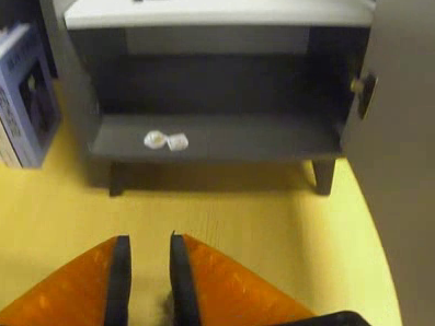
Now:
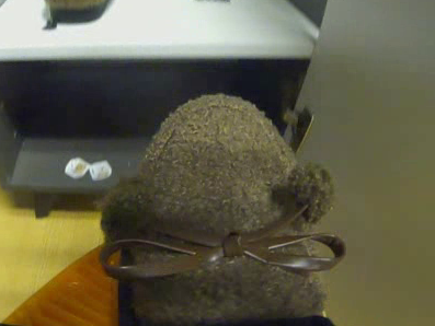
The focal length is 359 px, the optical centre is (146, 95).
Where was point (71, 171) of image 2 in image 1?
[150, 142]
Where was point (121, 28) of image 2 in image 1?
[202, 2]
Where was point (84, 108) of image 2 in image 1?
[163, 91]
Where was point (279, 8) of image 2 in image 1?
out of view
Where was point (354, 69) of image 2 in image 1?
[406, 27]
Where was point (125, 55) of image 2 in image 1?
[209, 21]
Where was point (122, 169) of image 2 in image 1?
[198, 141]
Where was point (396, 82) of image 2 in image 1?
out of view
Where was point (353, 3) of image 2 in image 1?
out of view
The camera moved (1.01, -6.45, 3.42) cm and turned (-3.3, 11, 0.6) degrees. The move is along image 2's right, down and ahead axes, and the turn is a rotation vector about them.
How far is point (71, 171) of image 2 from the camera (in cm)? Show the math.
Match in image 1: (150, 142)
Lens distortion: too large to triangulate
Depth by eye: about 43.9 cm
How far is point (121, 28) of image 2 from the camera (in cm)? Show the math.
Match in image 1: (202, 2)
Lens distortion: too large to triangulate
Depth by eye: about 32.8 cm
